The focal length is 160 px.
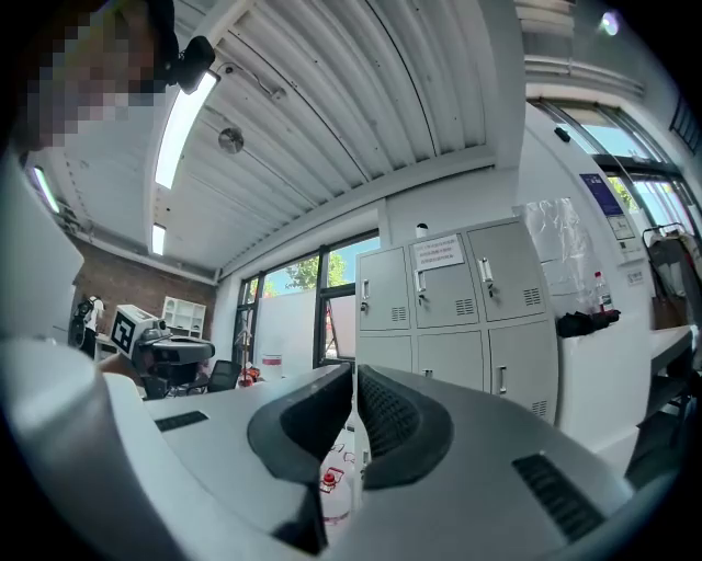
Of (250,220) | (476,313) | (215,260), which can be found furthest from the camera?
(215,260)

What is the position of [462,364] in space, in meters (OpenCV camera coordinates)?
(0.443, 0.337, 0.560)

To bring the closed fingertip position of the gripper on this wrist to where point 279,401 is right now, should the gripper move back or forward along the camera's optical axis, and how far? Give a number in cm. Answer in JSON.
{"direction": "back", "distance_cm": 5.3}

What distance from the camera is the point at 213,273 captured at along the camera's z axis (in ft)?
12.312

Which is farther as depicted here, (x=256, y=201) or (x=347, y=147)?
(x=256, y=201)

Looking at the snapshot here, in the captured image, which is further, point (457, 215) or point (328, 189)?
point (328, 189)

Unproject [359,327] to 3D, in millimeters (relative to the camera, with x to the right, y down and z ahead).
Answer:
(32, 243, 862)

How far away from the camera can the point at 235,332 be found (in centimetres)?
322.4

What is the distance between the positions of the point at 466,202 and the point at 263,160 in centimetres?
197.2

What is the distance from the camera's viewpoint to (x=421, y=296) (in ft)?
2.383

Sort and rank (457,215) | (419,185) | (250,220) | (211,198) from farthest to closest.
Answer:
(250,220)
(211,198)
(419,185)
(457,215)

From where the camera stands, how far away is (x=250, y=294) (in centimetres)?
330.7

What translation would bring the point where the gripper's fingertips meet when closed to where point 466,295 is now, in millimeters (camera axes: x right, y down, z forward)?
(497, 6, 526)

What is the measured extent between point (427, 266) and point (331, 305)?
150.1 cm

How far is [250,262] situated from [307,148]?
2.430 metres

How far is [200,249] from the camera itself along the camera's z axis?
2.784 meters

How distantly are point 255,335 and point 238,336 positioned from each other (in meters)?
0.720

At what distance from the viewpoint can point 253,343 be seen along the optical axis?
2.703 meters

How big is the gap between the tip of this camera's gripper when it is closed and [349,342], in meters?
1.834

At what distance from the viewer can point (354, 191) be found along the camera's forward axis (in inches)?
68.96

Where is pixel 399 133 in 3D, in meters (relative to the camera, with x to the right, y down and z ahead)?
(0.416, -1.327, 1.155)

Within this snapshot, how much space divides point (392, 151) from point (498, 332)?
1.700m

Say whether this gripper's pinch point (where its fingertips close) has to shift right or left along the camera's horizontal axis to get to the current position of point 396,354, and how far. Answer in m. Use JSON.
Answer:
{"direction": "right", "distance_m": 0.208}

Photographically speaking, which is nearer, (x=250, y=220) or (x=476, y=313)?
(x=476, y=313)

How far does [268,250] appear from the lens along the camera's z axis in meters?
2.590

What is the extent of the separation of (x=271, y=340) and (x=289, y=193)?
1706mm

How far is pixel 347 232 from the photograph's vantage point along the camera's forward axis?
206.6 cm
